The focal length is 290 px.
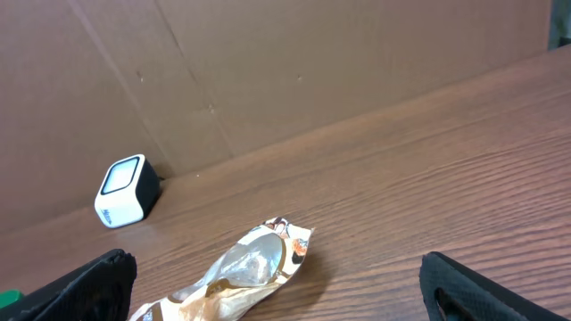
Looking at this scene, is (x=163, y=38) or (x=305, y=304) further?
(x=163, y=38)

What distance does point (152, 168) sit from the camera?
607mm

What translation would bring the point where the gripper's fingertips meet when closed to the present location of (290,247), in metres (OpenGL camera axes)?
(0.007, -0.051, -0.185)

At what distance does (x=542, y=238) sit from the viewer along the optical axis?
0.813ft

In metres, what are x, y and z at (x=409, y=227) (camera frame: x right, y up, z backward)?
(0.136, -0.073, -0.308)

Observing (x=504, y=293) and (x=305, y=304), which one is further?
(x=305, y=304)

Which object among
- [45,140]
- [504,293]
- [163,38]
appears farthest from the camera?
[45,140]

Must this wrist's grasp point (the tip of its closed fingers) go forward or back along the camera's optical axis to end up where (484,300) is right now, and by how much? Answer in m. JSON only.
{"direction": "back", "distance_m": 0.029}

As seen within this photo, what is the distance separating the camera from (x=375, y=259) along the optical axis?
0.289m

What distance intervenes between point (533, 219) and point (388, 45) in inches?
15.25

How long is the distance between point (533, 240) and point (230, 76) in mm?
510

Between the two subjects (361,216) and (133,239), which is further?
(133,239)

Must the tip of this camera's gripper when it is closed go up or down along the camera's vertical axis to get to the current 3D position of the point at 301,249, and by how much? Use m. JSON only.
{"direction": "down", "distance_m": 0.050}

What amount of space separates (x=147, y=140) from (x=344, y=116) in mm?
431

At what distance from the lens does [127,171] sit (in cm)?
56.6

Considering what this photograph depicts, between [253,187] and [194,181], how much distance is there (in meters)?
0.177

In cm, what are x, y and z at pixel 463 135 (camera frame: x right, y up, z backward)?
(26.1, 3.5, -41.5)

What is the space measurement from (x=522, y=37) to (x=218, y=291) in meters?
0.670

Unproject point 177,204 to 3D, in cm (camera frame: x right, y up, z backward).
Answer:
(-19.9, -8.6, -54.8)

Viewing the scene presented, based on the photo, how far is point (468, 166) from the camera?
1.171 ft

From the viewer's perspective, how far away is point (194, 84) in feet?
1.894

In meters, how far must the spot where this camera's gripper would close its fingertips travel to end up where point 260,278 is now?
0.182

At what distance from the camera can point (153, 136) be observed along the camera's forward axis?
0.632 meters

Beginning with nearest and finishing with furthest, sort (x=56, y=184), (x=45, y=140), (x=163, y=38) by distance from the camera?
(x=163, y=38)
(x=45, y=140)
(x=56, y=184)

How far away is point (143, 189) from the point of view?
552 millimetres

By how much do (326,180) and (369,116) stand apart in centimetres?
21.2

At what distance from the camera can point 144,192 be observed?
0.558 metres
